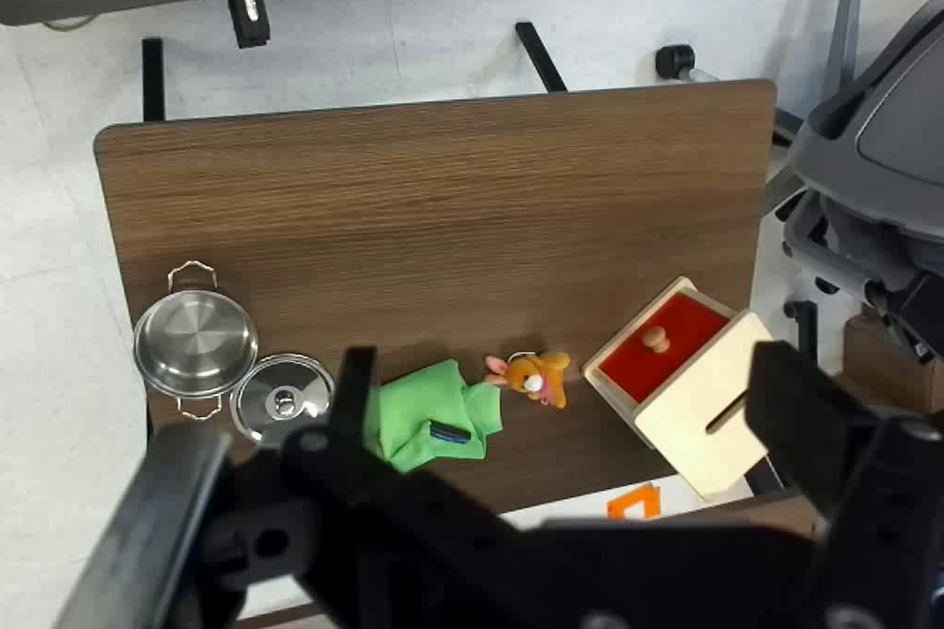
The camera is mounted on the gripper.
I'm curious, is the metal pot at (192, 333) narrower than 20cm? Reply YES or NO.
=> YES
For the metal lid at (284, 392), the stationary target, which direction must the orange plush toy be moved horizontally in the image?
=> Left
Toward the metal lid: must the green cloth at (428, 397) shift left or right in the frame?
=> Left
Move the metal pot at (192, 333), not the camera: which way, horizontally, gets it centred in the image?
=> Right
